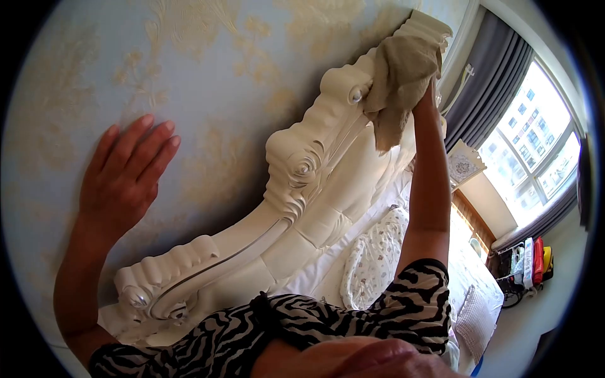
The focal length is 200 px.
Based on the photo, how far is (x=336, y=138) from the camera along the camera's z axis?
0.306 metres

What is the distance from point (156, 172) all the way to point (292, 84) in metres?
0.219

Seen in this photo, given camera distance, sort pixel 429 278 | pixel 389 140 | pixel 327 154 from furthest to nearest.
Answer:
pixel 389 140
pixel 327 154
pixel 429 278

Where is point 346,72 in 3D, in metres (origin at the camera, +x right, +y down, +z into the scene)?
(0.077, -0.169, 0.257)

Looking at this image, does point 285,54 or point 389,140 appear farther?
point 389,140

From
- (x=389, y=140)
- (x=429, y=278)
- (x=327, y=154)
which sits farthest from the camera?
(x=389, y=140)

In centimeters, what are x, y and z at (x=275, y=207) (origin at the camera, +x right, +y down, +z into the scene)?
(-3.8, 4.5, 35.6)

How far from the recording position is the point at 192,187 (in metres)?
0.271

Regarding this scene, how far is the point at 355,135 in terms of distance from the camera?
342 millimetres

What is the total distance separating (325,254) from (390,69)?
1012 mm

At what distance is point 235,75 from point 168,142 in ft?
0.343

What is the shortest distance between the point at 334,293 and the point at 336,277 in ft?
0.336

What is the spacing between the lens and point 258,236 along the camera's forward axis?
349mm

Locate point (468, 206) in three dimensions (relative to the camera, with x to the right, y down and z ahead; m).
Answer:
(2.790, 0.389, 2.204)

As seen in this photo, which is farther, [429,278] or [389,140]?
[389,140]

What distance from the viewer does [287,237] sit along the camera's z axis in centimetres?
42.6

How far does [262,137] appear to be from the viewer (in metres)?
0.317

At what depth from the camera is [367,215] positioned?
1308 millimetres

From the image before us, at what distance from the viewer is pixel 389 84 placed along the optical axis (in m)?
0.277

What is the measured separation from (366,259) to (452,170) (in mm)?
1636

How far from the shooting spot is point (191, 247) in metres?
0.278

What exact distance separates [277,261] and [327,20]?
50.2cm
